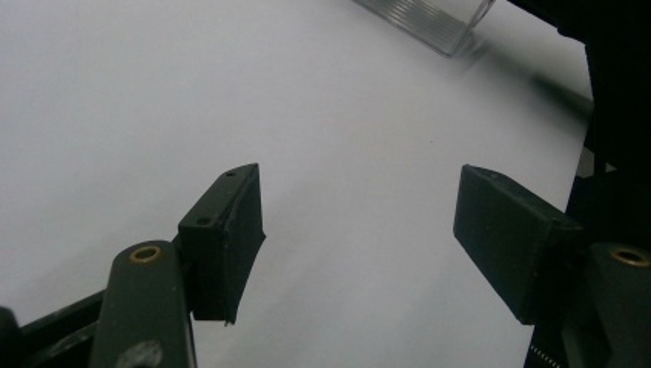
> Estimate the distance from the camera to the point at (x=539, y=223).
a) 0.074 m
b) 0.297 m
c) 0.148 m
a
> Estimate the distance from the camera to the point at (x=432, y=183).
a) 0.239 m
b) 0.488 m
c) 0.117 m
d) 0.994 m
a
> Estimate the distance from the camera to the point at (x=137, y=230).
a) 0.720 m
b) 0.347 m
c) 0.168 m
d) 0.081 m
c
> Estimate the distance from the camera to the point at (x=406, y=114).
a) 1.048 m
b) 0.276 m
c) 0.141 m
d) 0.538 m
b
